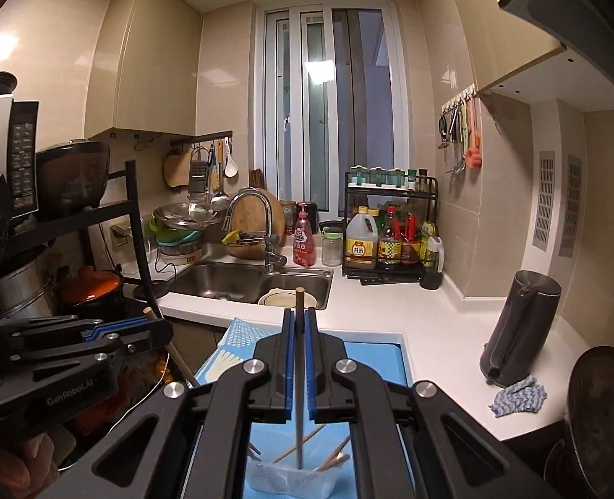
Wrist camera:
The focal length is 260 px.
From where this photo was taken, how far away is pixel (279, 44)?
The depth is 107.9 centimetres.
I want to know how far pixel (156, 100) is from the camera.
Roughly 82.9 centimetres from the viewpoint.
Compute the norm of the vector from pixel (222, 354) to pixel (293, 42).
Around 146.8 centimetres.
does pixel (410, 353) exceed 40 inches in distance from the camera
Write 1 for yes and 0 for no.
0
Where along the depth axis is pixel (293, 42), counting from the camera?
That's 105.2 centimetres.
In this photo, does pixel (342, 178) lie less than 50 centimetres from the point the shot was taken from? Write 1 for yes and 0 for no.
0
